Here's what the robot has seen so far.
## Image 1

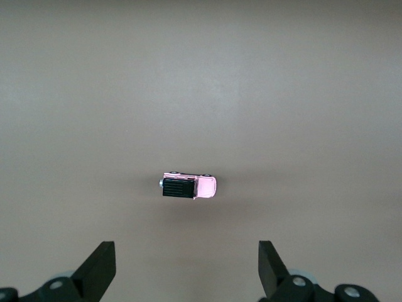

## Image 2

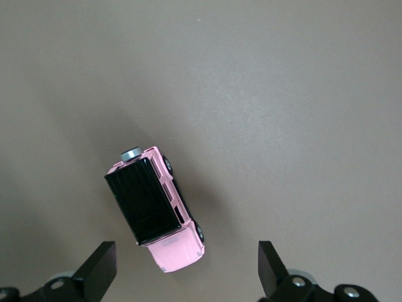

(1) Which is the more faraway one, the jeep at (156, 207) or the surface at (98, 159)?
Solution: the surface at (98, 159)
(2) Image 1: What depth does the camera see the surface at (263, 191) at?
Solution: 59.7cm
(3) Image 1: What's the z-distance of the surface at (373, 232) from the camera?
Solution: 60.1cm
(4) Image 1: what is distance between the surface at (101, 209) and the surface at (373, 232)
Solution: 68.5cm
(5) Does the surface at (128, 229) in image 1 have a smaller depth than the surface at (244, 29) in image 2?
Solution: no
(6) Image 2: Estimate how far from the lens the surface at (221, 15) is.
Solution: 24.8cm
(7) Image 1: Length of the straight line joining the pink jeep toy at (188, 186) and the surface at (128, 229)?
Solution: 20.7cm
